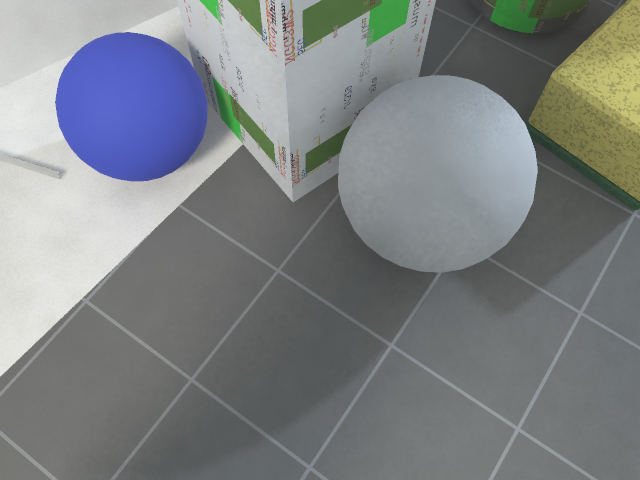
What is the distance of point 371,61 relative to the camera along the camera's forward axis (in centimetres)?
21.4

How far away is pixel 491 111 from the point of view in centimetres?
19.7

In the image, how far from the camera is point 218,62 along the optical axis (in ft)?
0.77

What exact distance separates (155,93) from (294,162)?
0.181 feet

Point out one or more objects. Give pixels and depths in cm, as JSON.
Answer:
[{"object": "ball", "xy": [437, 173], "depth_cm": 19.0}]

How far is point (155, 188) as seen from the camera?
0.26 metres

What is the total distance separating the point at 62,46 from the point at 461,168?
199 millimetres

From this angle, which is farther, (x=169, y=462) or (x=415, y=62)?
(x=415, y=62)

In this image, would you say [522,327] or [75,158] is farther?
[75,158]

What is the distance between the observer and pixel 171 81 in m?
0.22

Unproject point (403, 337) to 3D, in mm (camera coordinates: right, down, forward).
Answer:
(31, 37, 235)

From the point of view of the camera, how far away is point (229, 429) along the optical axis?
219 millimetres

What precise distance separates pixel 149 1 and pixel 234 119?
0.277 ft

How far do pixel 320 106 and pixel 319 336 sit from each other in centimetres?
8.5

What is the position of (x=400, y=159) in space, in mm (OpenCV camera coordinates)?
(25, -25, 194)

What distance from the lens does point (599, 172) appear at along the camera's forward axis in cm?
25.7

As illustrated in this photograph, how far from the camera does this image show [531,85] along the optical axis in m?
0.29

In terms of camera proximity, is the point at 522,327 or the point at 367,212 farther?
the point at 522,327
